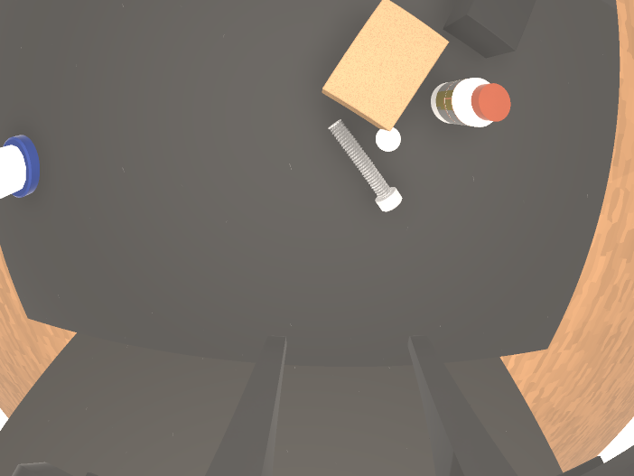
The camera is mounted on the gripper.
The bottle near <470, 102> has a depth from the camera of 20.6 cm.
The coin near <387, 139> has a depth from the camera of 29.2 cm.
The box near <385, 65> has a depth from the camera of 21.8 cm.
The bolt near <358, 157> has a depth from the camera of 28.4 cm.
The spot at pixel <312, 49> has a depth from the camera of 26.0 cm.
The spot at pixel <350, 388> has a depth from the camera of 52.7 cm.
